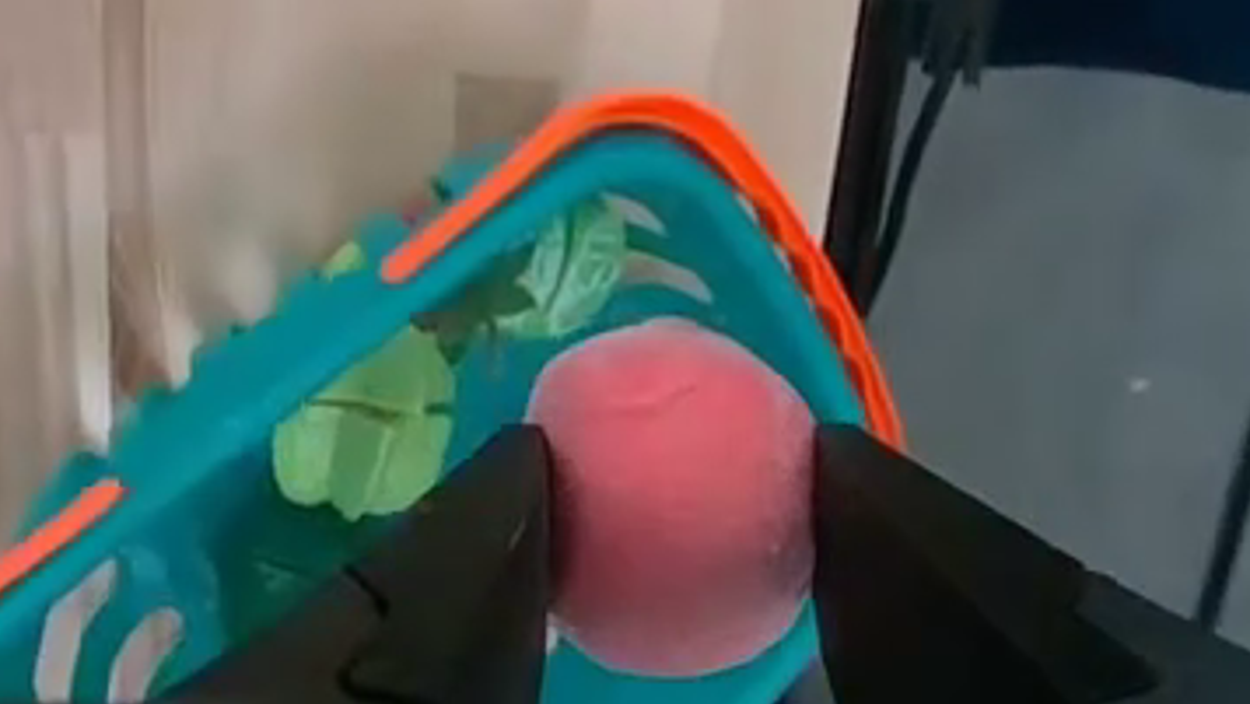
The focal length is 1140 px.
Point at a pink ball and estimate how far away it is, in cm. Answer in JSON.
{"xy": [674, 422], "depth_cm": 10.3}
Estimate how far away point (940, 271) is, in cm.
154.0
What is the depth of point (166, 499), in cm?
22.1
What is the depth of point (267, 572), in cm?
33.0
